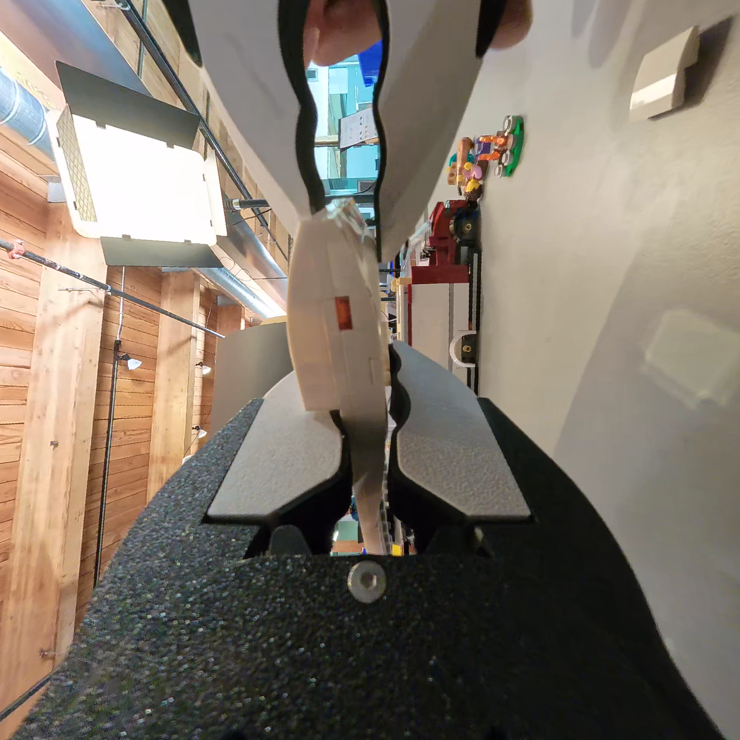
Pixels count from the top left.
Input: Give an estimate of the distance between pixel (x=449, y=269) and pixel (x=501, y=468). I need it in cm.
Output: Approx. 22 cm
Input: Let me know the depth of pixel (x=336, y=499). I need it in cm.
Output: Approx. 7 cm
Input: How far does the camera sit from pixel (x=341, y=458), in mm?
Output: Approx. 75 mm
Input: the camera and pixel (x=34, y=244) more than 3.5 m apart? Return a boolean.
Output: False
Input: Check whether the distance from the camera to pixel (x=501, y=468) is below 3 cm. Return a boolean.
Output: False
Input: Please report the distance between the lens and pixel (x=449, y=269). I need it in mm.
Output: Approx. 266 mm
